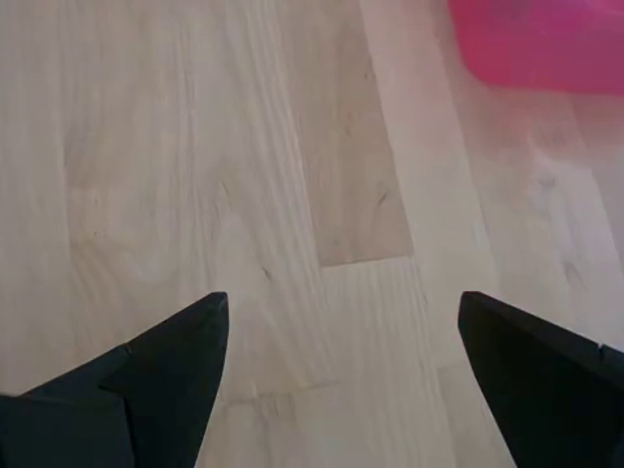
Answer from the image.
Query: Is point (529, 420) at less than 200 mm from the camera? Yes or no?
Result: Yes
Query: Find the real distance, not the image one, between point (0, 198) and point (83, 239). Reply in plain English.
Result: The actual distance between point (0, 198) and point (83, 239) is close to 29 mm.
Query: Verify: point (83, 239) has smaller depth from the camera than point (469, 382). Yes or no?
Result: Yes
